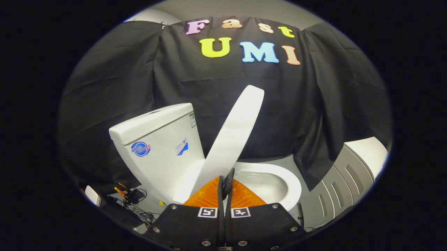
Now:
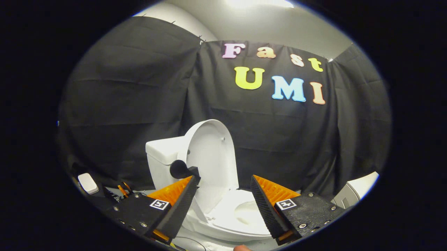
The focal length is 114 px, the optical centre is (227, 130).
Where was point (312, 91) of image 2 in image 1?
[285, 53]
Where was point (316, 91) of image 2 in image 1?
[289, 53]
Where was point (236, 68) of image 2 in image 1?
[201, 41]
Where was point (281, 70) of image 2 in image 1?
[249, 36]
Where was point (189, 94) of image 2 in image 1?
[156, 74]
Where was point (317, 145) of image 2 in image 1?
[300, 104]
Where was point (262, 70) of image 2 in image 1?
[229, 38]
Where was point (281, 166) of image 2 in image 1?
[266, 129]
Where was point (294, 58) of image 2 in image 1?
[262, 26]
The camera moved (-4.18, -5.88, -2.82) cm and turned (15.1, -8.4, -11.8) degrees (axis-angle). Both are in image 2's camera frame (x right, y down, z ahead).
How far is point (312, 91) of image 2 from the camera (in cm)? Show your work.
Same point in image 1: (285, 53)
Lens distortion: too large to triangulate
Depth by eye ≈ 87.7 cm
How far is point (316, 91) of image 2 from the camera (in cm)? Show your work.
Same point in image 1: (289, 53)
Lens distortion: too large to triangulate
Depth by eye ≈ 86.1 cm
